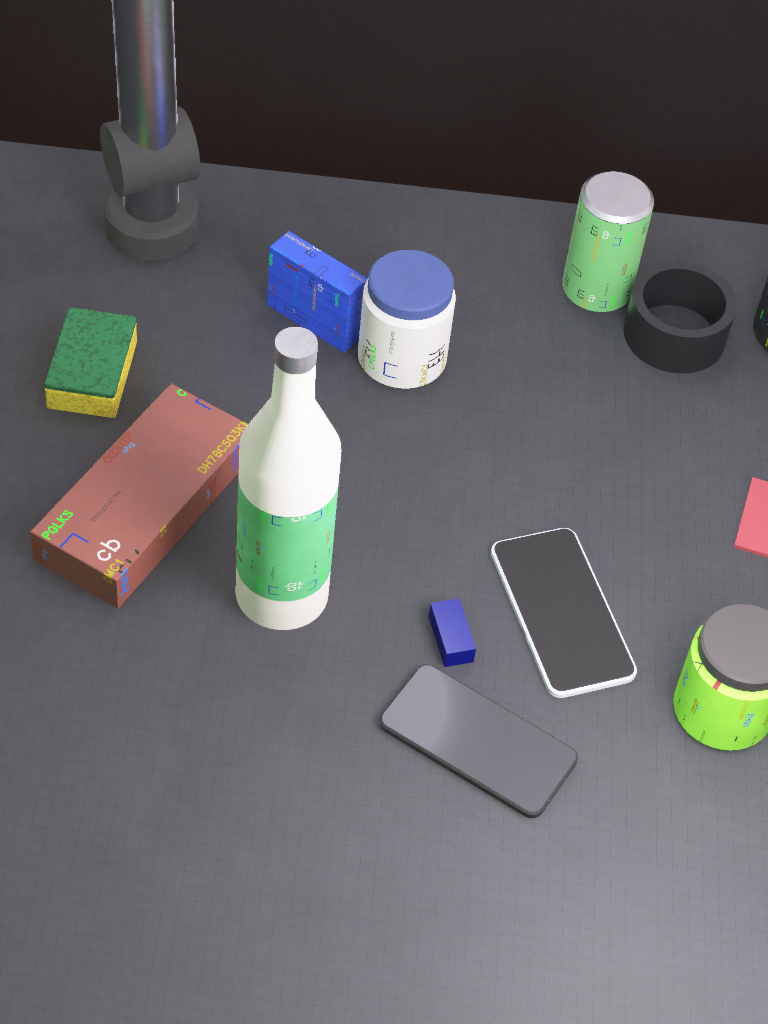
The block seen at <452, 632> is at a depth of 1.60m.
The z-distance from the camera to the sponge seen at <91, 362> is 1.73m.
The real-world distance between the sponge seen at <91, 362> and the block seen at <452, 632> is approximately 0.40m.
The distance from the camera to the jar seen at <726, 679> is 1.50m.
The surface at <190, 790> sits 1.51m from the camera.
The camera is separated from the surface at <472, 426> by 1.76m.
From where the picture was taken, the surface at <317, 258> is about 1.76m away.
